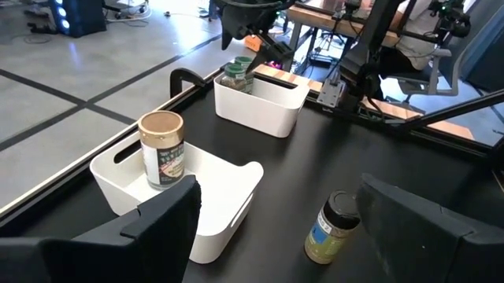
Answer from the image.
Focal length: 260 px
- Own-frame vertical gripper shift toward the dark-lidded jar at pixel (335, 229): Down
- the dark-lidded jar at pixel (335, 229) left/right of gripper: Right
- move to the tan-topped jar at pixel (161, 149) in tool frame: Left by 13.6 cm / down by 6.9 cm / forward by 22.2 cm
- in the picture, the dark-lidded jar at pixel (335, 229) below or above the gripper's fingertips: Below
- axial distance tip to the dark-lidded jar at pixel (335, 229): 15.1 cm
